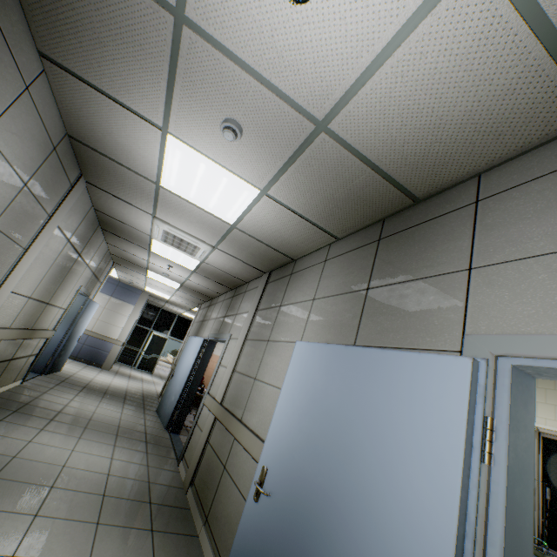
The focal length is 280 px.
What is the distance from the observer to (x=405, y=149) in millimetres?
1830

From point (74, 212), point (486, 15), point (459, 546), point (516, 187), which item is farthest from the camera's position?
point (74, 212)

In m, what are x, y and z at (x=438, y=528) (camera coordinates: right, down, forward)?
(0.63, 0.99, 1.11)

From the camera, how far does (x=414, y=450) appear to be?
4.28 feet

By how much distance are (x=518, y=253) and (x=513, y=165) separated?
0.62m

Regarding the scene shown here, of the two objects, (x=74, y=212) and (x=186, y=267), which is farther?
(x=186, y=267)

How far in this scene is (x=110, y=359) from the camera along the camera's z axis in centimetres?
1080

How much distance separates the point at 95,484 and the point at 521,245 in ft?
14.6

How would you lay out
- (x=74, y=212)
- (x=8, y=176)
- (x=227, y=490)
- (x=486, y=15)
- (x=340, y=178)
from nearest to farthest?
(x=486, y=15)
(x=340, y=178)
(x=8, y=176)
(x=227, y=490)
(x=74, y=212)

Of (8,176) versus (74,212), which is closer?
(8,176)

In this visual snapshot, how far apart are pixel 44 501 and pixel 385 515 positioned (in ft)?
10.2

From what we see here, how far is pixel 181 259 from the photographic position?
5781 millimetres

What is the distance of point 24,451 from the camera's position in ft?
10.7

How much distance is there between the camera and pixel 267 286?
456 centimetres

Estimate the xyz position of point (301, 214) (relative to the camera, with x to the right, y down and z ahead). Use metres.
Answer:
(0.24, -0.67, 2.91)

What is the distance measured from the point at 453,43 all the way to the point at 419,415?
1.75 metres

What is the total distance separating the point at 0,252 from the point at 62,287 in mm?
2615

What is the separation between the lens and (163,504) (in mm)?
3211

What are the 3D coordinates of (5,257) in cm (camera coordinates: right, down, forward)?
(-295, -23, 301)

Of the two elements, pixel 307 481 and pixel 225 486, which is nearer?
pixel 307 481

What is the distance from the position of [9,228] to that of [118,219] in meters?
2.07

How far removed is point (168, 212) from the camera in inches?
154

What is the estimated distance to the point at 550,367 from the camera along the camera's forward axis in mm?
1112
